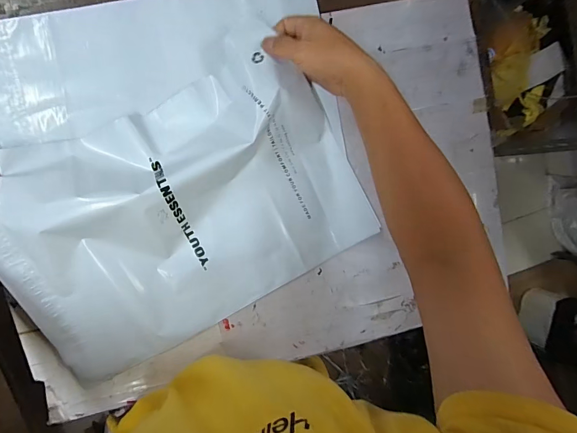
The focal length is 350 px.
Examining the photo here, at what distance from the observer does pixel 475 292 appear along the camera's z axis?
31.3 cm

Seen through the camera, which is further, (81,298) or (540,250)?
(540,250)

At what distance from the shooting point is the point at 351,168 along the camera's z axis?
500mm

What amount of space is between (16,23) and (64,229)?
0.905 feet

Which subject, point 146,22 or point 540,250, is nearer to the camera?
point 146,22

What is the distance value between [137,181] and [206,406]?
0.861ft

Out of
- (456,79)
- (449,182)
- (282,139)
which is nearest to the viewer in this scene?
(449,182)

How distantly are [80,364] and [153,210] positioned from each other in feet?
0.794

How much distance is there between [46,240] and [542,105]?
1603 mm

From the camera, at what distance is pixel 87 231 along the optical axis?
398 mm

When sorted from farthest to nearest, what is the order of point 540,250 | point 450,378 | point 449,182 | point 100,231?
point 540,250 → point 100,231 → point 449,182 → point 450,378

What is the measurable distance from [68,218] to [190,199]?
5.77 inches

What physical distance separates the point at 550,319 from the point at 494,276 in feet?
4.887

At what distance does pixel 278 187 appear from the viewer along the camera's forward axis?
474mm

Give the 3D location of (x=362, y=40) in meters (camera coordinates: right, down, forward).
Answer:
(0.100, -0.246, 0.504)

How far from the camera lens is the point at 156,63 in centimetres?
44.4

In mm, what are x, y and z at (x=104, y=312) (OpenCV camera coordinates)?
(-250, 130, 441)

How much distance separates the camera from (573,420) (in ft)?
0.762

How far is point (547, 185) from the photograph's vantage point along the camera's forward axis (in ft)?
5.237

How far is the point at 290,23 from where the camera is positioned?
41.9cm

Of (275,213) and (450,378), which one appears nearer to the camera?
(450,378)

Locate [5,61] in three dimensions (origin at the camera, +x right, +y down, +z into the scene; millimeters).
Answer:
(-361, -198, 399)

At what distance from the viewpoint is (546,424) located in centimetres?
23.1
